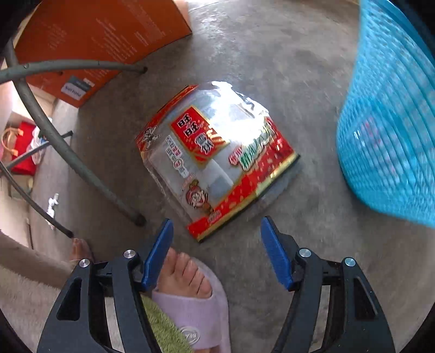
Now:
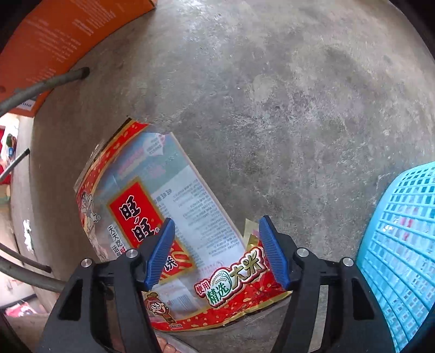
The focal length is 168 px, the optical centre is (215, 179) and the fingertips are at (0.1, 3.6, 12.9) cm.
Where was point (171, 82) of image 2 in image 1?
[210, 73]
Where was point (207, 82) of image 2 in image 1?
[230, 72]
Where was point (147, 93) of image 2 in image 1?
[195, 79]
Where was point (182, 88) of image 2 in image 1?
[216, 76]
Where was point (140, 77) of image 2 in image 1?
[189, 72]
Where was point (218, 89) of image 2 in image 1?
[237, 75]
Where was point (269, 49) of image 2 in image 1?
[263, 55]
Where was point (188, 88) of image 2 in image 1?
[220, 75]
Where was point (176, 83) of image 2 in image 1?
[213, 74]
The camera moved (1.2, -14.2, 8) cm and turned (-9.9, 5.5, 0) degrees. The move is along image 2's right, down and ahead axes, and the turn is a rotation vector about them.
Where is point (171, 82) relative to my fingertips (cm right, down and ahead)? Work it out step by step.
In image 1: (210, 73)
Lens distortion: too large to triangulate
Estimated depth ~ 15.4 cm
Right of the camera ~ -4.7 cm
Down from the camera ~ -10.5 cm
Offset = (right, down, depth) - fingertips = (-4.7, -10.5, 15.4) - (0.1, 3.6, 12.9) = (-4.8, -14.1, 2.5) cm
Between the fingers? no
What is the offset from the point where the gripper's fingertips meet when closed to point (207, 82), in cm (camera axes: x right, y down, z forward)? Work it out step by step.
In image 1: (230, 72)
Lens distortion: too large to triangulate
Estimated depth ~ 14.5 cm
Right of the camera ~ -0.8 cm
Down from the camera ~ -9.6 cm
Offset = (right, down, depth) - fingertips = (-0.8, -9.6, 14.5) - (0.1, 3.6, 12.9) = (-0.9, -13.2, 1.6) cm
Between the fingers? no
